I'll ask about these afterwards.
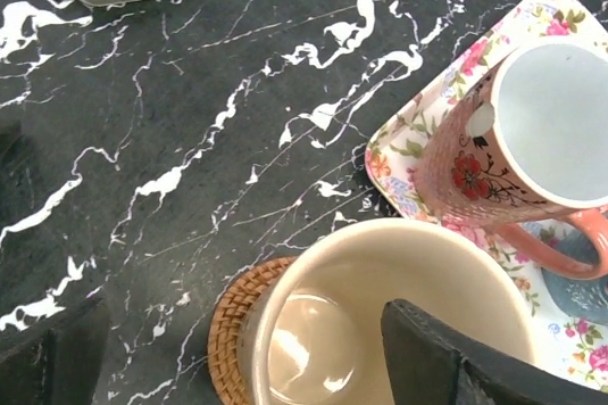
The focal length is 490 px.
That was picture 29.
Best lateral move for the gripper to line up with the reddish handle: right.
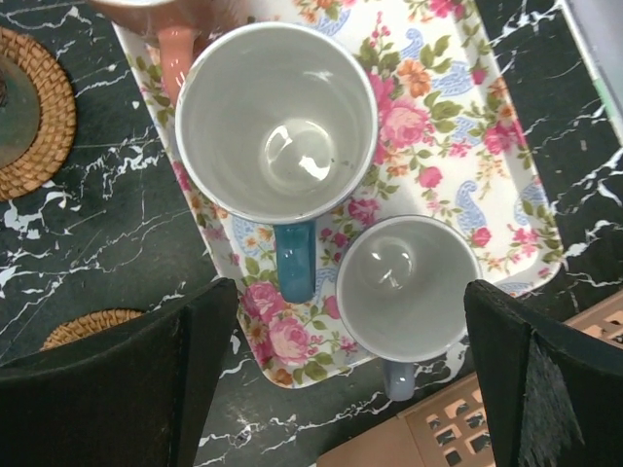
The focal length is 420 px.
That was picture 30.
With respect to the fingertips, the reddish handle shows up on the left side of the frame.
